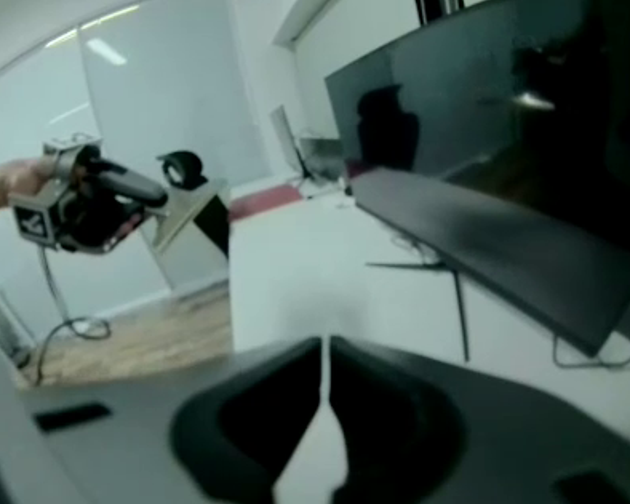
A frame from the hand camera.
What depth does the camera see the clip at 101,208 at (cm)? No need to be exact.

23

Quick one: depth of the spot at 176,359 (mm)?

1440

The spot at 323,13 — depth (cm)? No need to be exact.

94

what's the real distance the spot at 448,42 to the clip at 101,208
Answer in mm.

445

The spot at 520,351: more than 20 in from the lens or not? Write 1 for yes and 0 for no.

0

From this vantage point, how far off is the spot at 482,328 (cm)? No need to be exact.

36

